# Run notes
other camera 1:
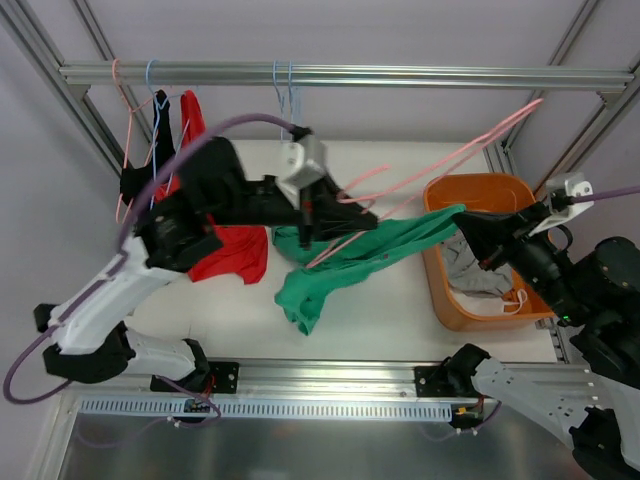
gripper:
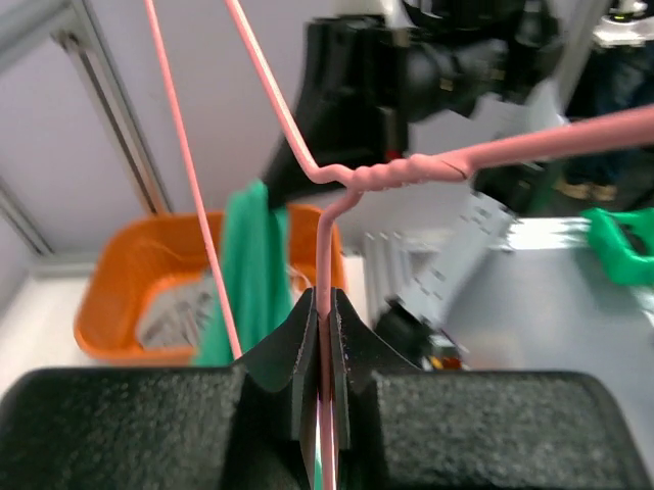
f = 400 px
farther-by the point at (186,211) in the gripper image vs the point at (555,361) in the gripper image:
12.1 centimetres
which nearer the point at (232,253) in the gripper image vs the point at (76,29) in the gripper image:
the point at (232,253) in the gripper image
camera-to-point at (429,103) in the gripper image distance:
27.0 centimetres
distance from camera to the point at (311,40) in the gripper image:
26.4 centimetres
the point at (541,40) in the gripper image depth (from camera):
30.5 centimetres
